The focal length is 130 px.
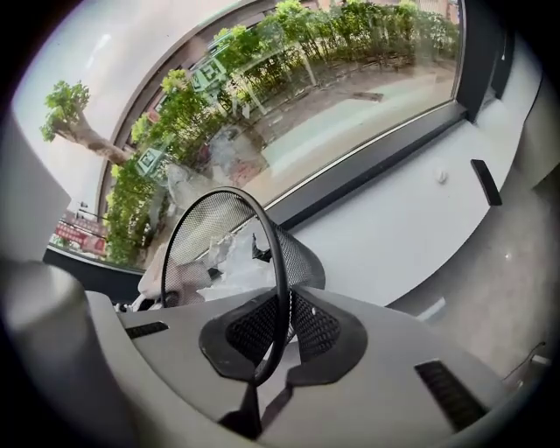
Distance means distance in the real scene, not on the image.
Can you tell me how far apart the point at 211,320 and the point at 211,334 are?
1.1cm

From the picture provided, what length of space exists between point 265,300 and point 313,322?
34 mm

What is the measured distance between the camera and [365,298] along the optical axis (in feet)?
0.742

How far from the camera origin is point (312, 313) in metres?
0.071

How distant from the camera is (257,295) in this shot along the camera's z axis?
87mm

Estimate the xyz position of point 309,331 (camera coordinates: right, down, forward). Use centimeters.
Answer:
(1.8, 7.3, 7.4)

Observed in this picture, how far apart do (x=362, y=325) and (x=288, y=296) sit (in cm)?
5.9

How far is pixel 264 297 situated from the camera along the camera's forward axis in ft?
0.275

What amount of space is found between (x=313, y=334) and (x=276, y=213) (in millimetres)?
280

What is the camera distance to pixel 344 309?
0.203ft

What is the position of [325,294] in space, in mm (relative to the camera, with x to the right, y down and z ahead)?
(30, 49, 83)

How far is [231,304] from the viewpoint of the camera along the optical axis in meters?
0.071

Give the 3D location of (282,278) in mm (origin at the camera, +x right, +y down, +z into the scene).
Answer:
(-1, 42, 96)

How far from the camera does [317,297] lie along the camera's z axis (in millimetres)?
80

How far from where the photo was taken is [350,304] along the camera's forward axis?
67 millimetres

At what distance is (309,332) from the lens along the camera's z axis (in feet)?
0.241
